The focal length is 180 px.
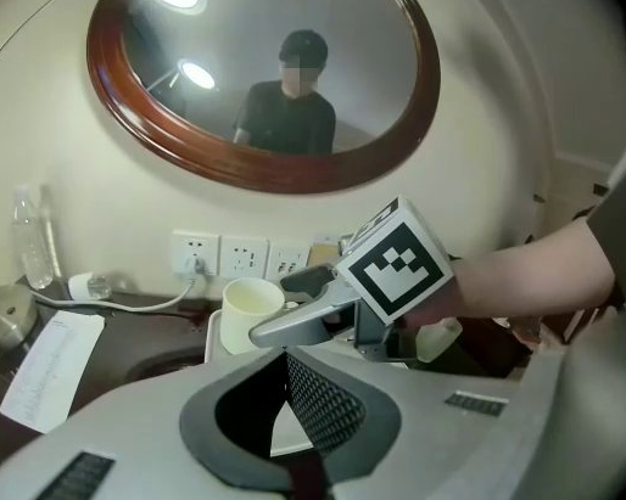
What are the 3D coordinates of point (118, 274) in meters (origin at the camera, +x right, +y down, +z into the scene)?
(-0.397, 0.051, 0.255)

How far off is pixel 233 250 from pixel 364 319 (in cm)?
27.9

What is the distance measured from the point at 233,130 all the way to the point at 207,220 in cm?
16.6

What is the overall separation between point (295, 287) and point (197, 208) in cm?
22.4

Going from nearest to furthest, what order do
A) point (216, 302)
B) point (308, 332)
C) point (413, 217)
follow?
point (413, 217) < point (308, 332) < point (216, 302)

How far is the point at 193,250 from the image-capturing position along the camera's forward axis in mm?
301

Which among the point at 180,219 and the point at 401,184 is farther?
the point at 401,184

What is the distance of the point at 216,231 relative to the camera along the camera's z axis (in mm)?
314

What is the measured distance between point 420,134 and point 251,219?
0.455 meters

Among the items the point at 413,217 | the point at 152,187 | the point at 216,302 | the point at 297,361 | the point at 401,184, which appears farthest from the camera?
the point at 401,184

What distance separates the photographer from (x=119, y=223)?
0.753 ft

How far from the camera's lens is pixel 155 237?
0.883 ft

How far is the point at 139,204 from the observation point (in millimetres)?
238

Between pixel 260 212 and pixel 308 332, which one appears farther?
pixel 260 212

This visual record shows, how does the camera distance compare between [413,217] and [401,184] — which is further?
[401,184]

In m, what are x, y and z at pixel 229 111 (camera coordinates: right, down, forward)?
(-0.129, -0.230, 0.239)

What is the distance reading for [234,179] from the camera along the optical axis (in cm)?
27.3

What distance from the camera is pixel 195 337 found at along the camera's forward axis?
24.7 cm

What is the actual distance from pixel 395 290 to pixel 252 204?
28.3 cm

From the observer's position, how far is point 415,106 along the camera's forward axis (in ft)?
1.189

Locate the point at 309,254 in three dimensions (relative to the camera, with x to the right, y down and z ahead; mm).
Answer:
(-7, 11, 413)

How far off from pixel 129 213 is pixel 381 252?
1.303 ft

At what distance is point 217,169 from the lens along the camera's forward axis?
0.256m
